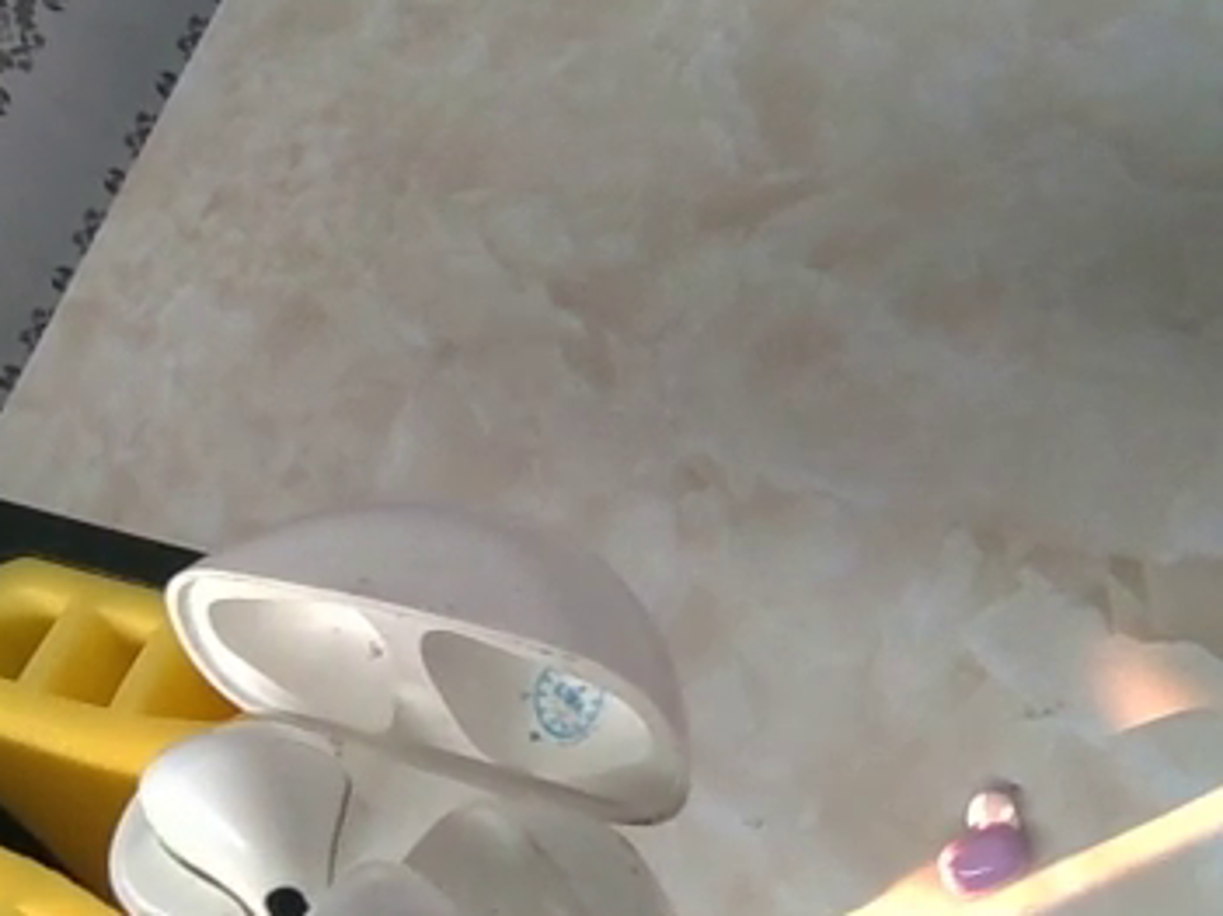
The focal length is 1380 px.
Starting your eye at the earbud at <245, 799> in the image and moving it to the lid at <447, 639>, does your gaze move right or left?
Right
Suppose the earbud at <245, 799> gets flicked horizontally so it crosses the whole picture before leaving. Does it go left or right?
Right
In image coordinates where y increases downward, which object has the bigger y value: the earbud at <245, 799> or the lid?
The earbud
